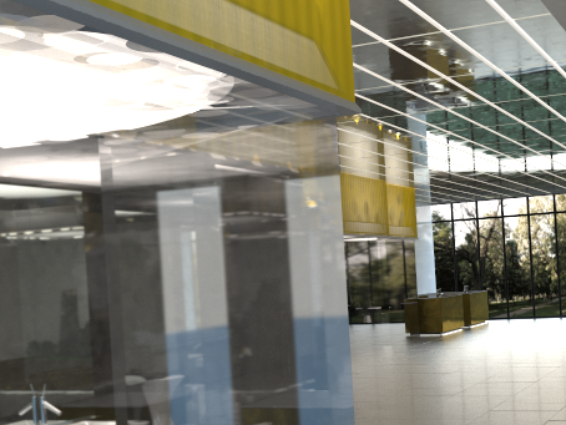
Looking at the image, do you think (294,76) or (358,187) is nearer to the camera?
(294,76)

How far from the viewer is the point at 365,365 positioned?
3052 centimetres

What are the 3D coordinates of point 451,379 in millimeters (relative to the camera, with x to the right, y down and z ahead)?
(3921, 3974, 25570)

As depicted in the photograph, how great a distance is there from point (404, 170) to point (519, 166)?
164 inches

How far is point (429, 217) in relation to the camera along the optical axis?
178 ft

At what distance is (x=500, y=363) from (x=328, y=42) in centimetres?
2263

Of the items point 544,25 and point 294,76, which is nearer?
point 294,76

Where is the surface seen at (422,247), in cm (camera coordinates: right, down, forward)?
(659, 175, 5269)

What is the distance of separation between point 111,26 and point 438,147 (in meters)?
25.0

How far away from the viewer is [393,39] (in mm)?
15605

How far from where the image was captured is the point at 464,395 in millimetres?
22197

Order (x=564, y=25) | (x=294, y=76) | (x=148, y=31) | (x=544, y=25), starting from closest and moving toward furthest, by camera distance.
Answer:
(x=148, y=31) → (x=294, y=76) → (x=564, y=25) → (x=544, y=25)

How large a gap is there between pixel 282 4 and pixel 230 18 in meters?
0.89

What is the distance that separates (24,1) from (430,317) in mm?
40019

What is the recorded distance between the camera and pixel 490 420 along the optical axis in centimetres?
1839

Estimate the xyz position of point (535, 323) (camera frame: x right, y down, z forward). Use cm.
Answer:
(1097, 496, 4833)

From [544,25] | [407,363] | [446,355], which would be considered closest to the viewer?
[544,25]

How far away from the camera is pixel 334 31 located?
813 cm

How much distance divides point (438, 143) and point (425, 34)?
13459 mm

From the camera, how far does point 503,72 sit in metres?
19.2

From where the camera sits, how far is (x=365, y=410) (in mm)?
20421

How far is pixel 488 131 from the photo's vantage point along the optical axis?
88.1 ft

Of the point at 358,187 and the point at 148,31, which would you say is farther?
the point at 358,187
